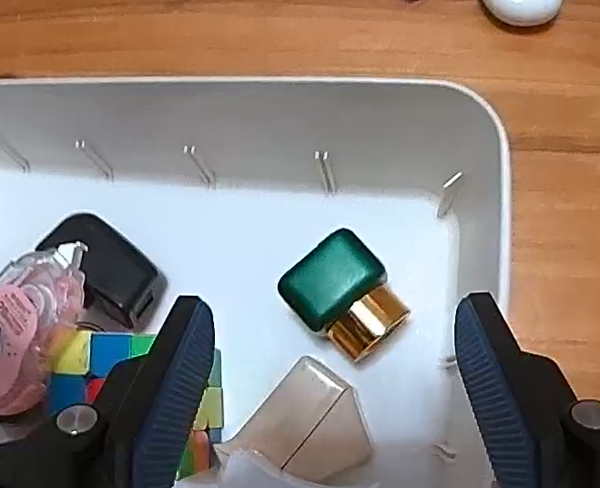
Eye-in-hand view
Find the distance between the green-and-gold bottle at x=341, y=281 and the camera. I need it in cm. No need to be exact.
21 cm.

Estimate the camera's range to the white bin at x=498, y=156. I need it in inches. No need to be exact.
6 in.

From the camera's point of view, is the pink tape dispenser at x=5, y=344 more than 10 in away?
No.

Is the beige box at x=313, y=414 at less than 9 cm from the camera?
No.

